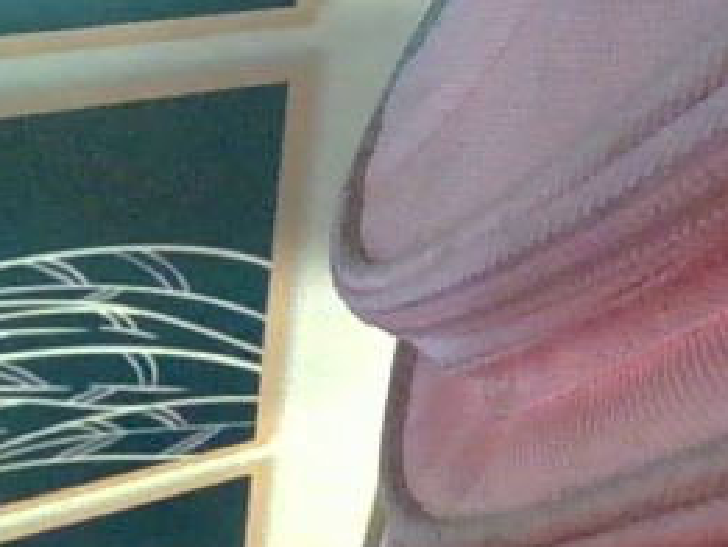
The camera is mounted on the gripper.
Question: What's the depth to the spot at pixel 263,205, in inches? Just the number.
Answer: 24.8

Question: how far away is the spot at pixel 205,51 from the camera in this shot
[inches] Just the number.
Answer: 21.4

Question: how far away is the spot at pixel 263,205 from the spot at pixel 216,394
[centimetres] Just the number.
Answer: 16.1

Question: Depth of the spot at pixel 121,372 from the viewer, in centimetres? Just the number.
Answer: 68.0

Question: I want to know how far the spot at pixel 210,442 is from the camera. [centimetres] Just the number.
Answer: 76.7

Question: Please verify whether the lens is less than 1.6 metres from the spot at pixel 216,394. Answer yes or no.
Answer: Yes

